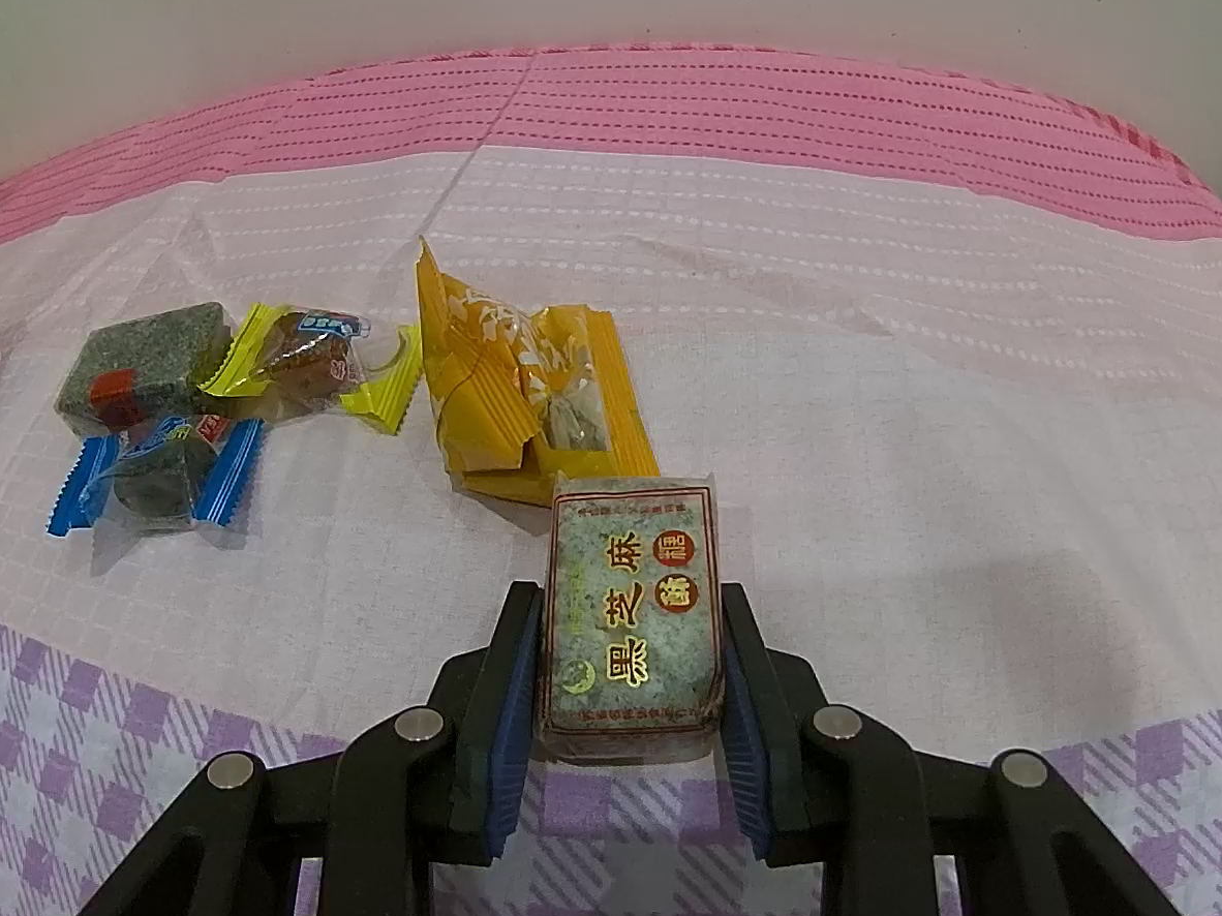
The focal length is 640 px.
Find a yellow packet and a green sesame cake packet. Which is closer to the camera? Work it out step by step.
Yellow packet: at (319, 358), depth ≈ 15.5 cm
Green sesame cake packet: at (630, 637), depth ≈ 10.1 cm
Comparison: 10.1 < 15.5
Answer: green sesame cake packet
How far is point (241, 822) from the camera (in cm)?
5.4
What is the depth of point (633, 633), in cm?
10.2
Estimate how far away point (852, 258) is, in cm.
21.0
